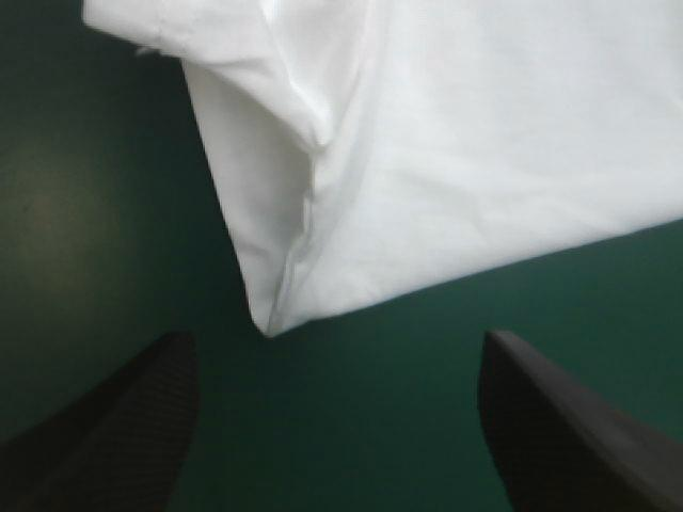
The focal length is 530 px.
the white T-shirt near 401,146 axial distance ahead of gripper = 6.1 cm.
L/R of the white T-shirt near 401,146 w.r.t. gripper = Right.
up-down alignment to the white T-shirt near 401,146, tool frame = Up: 3.8 cm.
